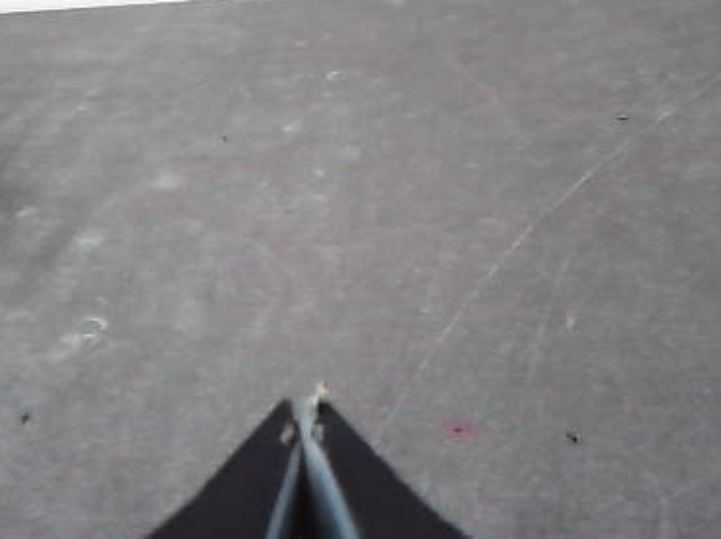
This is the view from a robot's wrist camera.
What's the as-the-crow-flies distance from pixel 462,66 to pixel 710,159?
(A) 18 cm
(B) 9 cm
A
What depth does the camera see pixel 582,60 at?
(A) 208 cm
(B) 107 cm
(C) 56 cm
C
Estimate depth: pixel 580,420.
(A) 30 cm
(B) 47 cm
A
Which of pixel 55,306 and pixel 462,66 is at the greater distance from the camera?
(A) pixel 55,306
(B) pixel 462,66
B
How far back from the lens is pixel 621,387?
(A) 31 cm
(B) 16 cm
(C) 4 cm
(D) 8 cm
A
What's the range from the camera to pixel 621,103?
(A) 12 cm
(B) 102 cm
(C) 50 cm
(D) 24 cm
C
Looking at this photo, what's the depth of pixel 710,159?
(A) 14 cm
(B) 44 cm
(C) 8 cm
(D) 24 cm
B
